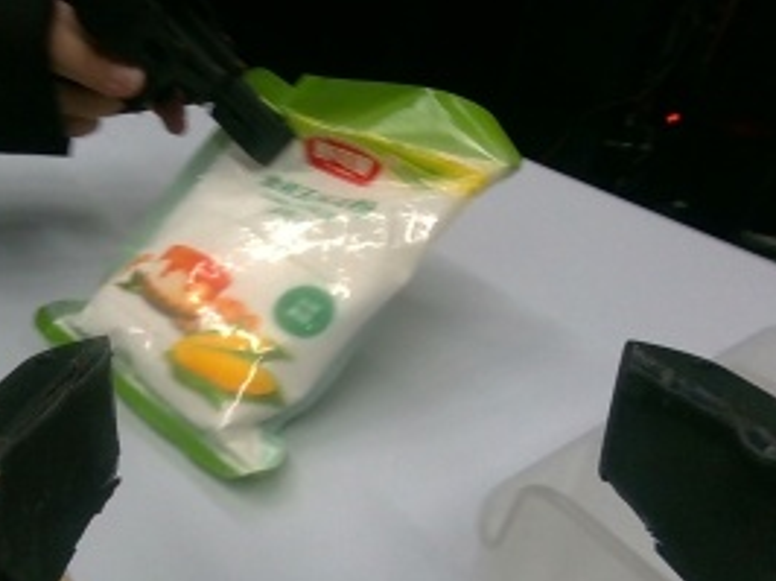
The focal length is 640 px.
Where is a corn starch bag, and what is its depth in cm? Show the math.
Pixel: (234, 308)
Endpoints: (138, 411), (413, 89)
Size in pixels = sqrt((413 - 138)**2 + (411 - 89)**2) = 423 px
Actual size ~ 19.6 cm
Depth = focal length * actual size / size in pixels = 640 * 19.6 / 423 = 29.7 cm
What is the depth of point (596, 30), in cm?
169.6
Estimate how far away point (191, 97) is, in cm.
30.2
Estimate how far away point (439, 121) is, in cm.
29.2
